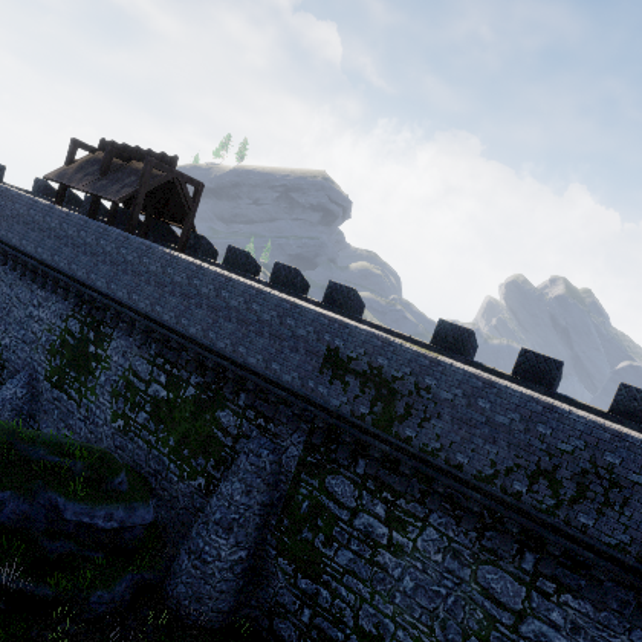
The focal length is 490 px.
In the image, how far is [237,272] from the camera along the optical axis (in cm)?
2233

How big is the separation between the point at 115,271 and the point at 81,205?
12319 mm

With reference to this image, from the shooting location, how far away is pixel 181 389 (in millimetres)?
18419

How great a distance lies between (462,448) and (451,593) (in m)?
3.89

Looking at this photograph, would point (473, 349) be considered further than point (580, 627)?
Yes

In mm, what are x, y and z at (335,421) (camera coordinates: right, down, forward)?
(442, 2965, 14160)

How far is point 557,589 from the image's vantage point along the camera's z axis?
424 inches

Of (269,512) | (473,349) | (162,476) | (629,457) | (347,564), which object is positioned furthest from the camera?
(162,476)

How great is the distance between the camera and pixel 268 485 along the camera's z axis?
50.2 ft

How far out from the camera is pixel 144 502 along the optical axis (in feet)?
52.5

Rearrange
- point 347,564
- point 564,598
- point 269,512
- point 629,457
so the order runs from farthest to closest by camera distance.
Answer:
point 269,512, point 347,564, point 564,598, point 629,457

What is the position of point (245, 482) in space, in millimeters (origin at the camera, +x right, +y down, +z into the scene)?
(-2367, 5116, 15236)

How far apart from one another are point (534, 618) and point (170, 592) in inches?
420

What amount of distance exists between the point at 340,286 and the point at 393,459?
8.19 m

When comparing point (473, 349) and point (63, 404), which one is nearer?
point (473, 349)

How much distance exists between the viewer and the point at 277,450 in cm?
1561

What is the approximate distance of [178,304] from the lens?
1827cm

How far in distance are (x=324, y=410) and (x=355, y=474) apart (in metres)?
2.08

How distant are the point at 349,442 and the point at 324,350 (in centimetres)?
279

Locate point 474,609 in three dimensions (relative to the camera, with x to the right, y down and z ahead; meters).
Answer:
(3.90, 7.33, 11.72)

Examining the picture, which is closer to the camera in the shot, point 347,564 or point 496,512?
point 496,512

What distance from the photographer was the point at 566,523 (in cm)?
1045

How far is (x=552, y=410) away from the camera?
35.9 ft
